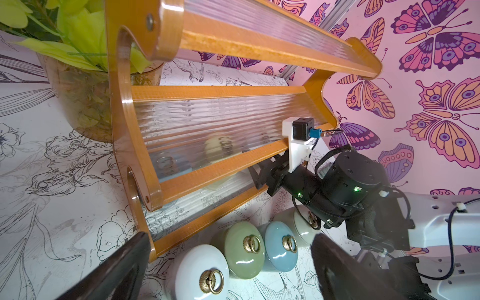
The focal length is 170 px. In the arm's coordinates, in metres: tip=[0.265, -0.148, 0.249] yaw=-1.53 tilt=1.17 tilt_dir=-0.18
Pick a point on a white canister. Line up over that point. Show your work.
White canister: pixel (197, 273)
Spot straight below the gripper: (161, 268)
Error right in the picture ≈ 0.033 m
Error up in the picture ≈ -0.008 m
Picture right, in the arm's axes = (cos(yaw), sin(yaw)) = (cos(-1.53), sin(-1.53)) = (0.041, -0.999)
Picture up, in the arm's axes = (-sin(yaw), cos(yaw)) = (0.999, 0.041)
Move = error right × picture right + error up × picture up = 0.033 × (0.041, -0.999) + (-0.008) × (0.999, 0.041) = (-0.007, -0.033) m
Target = tip + move = (0.265, -0.148) + (-0.007, -0.033) = (0.258, -0.181) m
Length of the move = √((-0.007)² + (-0.033)²) = 0.034 m
Lined up already (within 0.02 m)? 0.034 ≥ 0.02, so no
